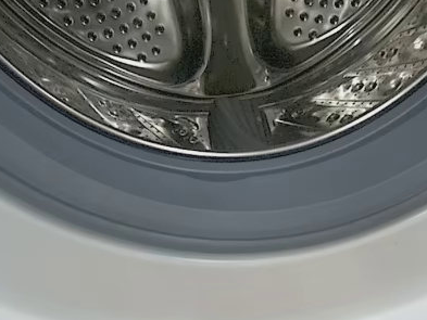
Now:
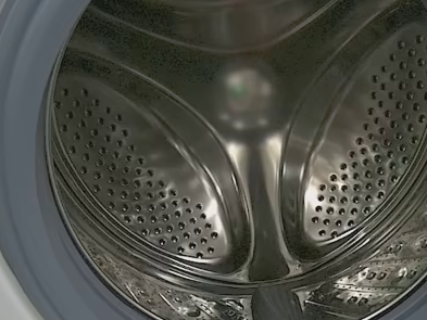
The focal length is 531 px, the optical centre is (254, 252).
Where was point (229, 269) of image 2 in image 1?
[180, 78]
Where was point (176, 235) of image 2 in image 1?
[110, 29]
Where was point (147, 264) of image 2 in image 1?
[73, 66]
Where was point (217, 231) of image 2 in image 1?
[164, 25]
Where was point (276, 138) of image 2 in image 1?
out of view
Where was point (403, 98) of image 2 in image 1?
out of view
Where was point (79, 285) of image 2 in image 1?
out of view
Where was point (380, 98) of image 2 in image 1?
out of view
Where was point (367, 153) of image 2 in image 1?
out of view
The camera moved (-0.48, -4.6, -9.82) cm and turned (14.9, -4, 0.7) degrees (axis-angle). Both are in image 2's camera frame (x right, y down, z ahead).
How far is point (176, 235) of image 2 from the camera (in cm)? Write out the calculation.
In image 1: (110, 29)
Lens distortion: small
With the camera's turn undone = (110, 29) rotated by (-14.9, 4, -0.7) degrees = (156, 182)
Shift in y = 182 − 235 = -53 px
Pixels from centre = 182 − 252 = -70 px
Depth = (focal length × move down − pixels from centre × move ahead) ÷ shift = (531 × (-4.6) − (-70) × (-9.82)) ÷ (-53) = (-2442.6 − 687.4) ÷ (-53) = -3130 ÷ (-53) = 59.1 cm
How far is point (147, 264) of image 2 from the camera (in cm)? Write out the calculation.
In image 1: (73, 66)
Lens distortion: small
With the camera's turn undone = (73, 66) rotated by (-14.9, 4, -0.7) degrees = (121, 215)
Shift in y = 215 − 264 = -49 px
Pixels from centre = 215 − 252 = -37 px
Depth = (focal length × move down − pixels from centre × move ahead) ÷ shift = (531 × (-4.6) − (-37) × (-9.82)) ÷ (-49) = (-2442.6 − 363.34) ÷ (-49) = -2805.94 ÷ (-49) = 57.3 cm
